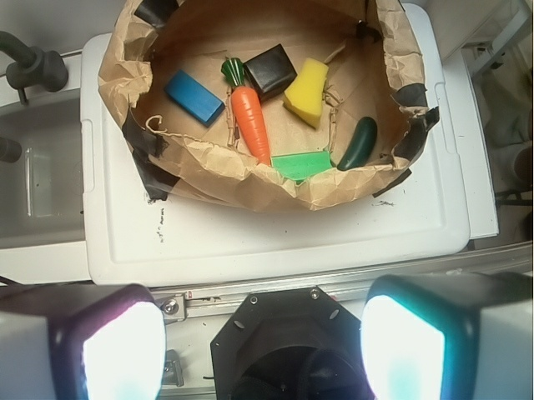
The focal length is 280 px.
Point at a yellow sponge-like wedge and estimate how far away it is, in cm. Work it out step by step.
Position in the image: (303, 99)
Opposite edges: (300, 118), (309, 58)
Apparent size = sqrt((309 - 300)^2 + (118 - 58)^2) = 61 px
True size: about 6.3 cm
Distance = focal length * true size / apparent size = 280 * 6.3 / 61 = 28.9 cm
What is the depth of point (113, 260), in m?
0.300
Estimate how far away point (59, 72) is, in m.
0.322
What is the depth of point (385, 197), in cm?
30.0
